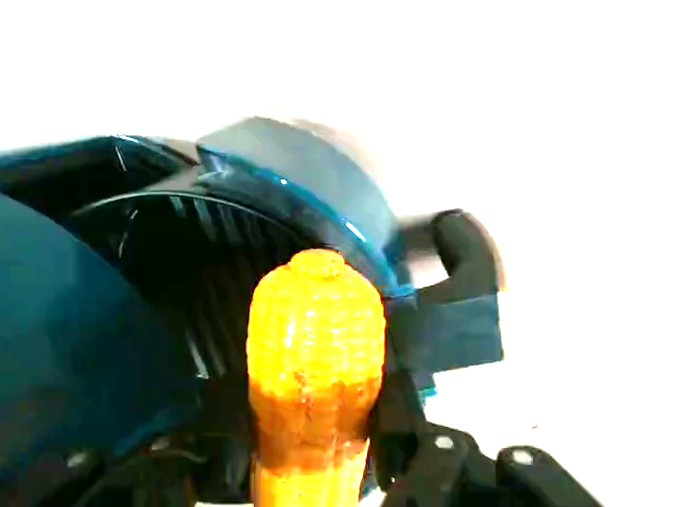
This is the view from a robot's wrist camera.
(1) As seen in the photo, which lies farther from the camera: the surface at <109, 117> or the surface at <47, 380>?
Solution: The surface at <109, 117> is farther.
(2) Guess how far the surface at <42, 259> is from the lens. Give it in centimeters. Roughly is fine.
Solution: 15 centimetres from the camera.
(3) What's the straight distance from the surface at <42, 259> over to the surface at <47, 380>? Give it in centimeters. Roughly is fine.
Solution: The distance is about 5 centimetres.
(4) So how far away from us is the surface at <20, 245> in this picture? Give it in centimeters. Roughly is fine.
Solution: Roughly 15 centimetres from the viewpoint.
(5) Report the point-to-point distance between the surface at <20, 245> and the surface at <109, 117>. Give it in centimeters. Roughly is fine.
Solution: Looks like 16 centimetres.
